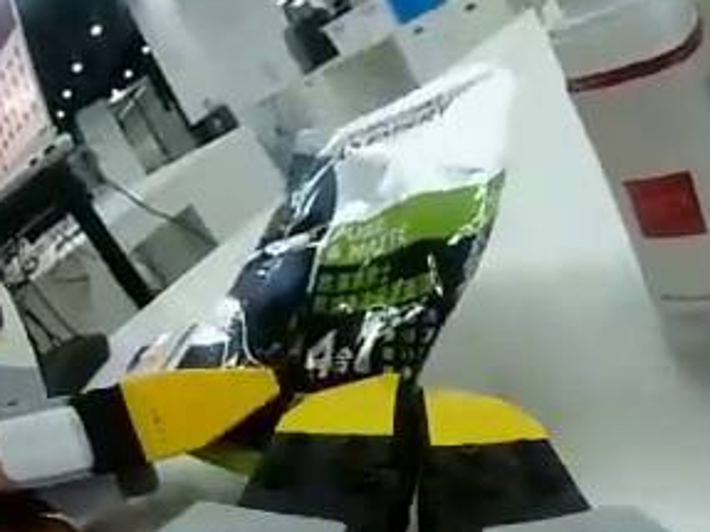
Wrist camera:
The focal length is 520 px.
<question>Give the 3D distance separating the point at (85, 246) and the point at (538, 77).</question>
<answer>1637 mm</answer>
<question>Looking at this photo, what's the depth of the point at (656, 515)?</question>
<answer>94 mm</answer>
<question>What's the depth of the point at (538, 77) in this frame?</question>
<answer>413 mm</answer>
